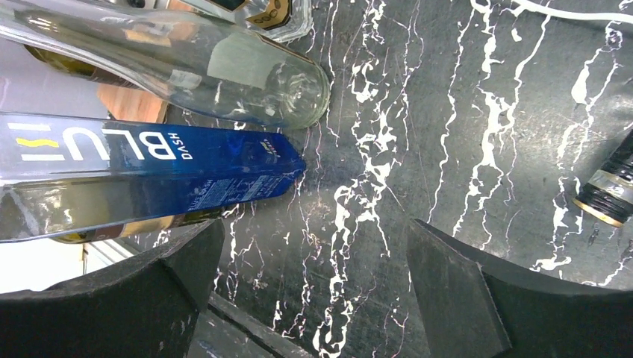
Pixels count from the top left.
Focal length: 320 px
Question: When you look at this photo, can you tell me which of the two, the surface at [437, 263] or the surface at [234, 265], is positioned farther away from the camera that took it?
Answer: For the surface at [437, 263] versus the surface at [234, 265], the deeper object is the surface at [234, 265].

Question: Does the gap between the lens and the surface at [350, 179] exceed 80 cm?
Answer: No.

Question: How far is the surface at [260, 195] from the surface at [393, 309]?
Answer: The surface at [393, 309] lies at a distance from the surface at [260, 195] of about 19 cm.

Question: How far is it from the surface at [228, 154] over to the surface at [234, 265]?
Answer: Measured point to point, the surface at [228, 154] and the surface at [234, 265] are 22 cm apart.

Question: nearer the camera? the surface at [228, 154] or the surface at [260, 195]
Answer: Between the surface at [228, 154] and the surface at [260, 195], the lens is nearest to the surface at [228, 154].

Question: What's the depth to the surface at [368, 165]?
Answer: The distance from the camera to the surface at [368, 165] is 34 cm.

